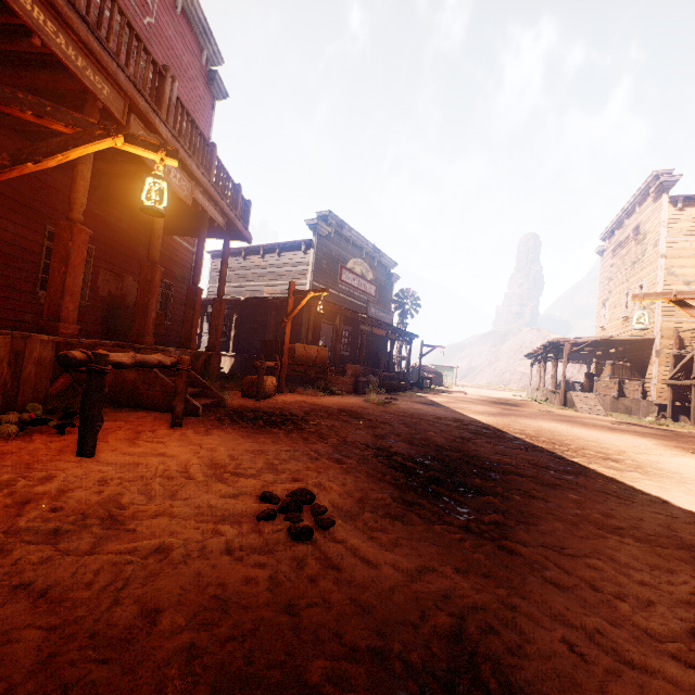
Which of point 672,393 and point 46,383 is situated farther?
point 672,393

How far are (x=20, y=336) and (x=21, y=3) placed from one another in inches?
137

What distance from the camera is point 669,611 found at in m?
1.70

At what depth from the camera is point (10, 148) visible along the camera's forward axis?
666 cm

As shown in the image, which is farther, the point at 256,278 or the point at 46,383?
the point at 256,278

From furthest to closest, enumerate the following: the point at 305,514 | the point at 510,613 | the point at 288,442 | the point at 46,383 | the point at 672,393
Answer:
the point at 672,393, the point at 46,383, the point at 288,442, the point at 305,514, the point at 510,613

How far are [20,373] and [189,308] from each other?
4890 millimetres

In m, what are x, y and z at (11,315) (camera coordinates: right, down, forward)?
(-6.80, -0.65, 7.03)

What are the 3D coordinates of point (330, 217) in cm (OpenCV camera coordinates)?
(-89, -686, 1836)

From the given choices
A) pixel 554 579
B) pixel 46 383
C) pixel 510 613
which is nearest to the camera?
pixel 510 613

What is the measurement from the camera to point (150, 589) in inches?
57.6

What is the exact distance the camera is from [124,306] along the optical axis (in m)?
9.54

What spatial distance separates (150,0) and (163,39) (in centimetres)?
89

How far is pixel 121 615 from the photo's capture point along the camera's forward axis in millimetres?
1304

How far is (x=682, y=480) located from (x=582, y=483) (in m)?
1.99

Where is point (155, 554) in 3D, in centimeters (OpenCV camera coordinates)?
(-96, 103, 173)

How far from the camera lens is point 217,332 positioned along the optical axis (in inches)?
418

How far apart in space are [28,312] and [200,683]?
359 inches

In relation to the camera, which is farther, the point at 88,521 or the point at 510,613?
the point at 88,521

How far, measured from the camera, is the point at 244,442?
411 centimetres

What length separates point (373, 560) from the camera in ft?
6.16

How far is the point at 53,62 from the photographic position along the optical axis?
4910 millimetres

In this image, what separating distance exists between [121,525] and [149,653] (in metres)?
1.02
